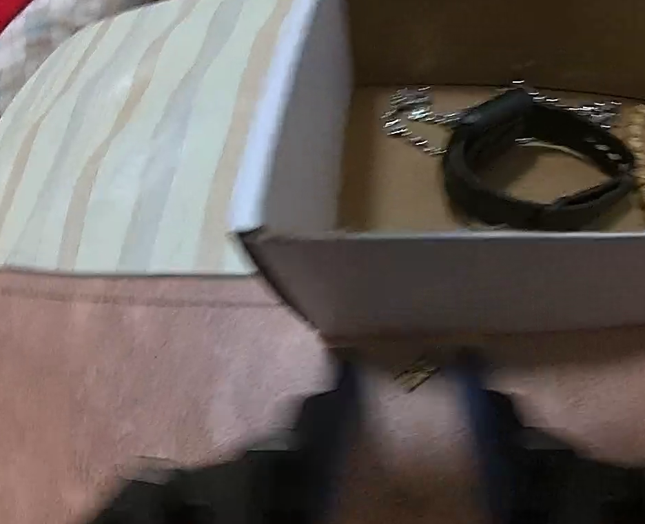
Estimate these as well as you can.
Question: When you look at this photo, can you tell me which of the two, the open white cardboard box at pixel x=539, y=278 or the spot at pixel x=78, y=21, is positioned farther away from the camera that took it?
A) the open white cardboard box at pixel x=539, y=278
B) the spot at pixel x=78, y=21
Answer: B

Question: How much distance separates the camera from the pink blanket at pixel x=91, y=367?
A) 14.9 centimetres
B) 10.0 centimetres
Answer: A

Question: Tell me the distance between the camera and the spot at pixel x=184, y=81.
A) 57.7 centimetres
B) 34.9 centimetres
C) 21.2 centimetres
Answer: C

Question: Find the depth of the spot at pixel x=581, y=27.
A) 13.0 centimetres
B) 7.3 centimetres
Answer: A

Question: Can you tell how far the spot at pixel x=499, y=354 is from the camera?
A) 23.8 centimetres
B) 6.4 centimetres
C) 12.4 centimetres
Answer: C

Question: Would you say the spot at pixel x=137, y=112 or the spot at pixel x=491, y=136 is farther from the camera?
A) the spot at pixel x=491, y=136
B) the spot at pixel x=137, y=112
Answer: B

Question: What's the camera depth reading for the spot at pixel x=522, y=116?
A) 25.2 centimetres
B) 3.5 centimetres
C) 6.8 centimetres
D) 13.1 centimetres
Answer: D

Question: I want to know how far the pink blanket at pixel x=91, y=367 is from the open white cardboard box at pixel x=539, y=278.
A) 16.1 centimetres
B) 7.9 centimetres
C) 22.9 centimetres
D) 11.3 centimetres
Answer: A

